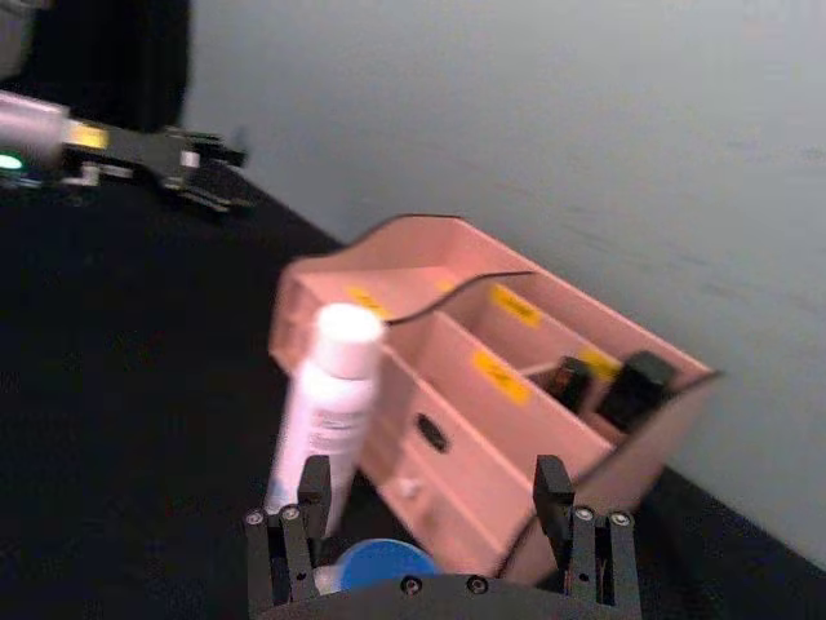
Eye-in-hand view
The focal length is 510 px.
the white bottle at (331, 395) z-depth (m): 0.253
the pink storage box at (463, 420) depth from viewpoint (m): 0.302
